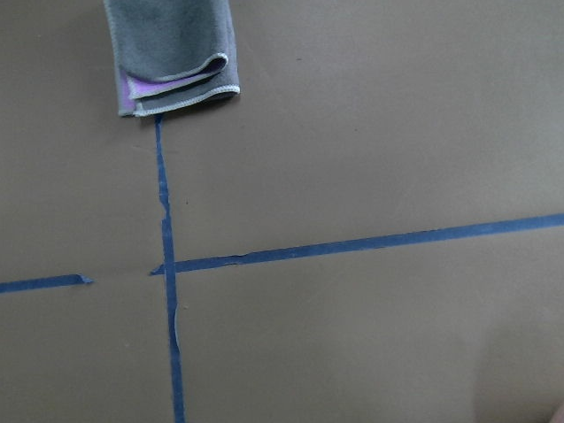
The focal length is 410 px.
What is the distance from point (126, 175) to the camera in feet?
1.279

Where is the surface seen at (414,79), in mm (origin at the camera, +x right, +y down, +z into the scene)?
(120, -120, 370)

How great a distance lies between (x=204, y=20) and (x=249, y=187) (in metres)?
0.156

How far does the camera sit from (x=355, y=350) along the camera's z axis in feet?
1.143

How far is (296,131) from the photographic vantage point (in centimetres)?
37.7

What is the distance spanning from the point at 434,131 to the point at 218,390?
29.7 centimetres

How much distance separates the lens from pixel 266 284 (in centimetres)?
36.3

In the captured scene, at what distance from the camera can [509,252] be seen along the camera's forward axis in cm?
34.4

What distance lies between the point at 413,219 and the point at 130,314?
26.7 centimetres

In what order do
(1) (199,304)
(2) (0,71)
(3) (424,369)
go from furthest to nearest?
(2) (0,71) > (1) (199,304) > (3) (424,369)

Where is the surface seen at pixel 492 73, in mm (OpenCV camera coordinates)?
(187, -123, 363)

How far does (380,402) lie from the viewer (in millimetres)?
341

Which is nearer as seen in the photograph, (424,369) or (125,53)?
(424,369)

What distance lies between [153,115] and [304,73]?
149 mm

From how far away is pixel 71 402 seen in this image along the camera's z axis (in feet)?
1.214

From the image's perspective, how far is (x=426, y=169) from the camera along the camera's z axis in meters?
0.360

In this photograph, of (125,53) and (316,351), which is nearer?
(316,351)

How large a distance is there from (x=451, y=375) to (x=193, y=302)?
0.228 meters

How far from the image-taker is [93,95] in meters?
0.404

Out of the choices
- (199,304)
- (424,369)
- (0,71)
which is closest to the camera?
(424,369)

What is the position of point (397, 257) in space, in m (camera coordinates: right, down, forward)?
(0.100, 0.039, 0.354)

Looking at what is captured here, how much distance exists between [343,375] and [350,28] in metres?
0.312
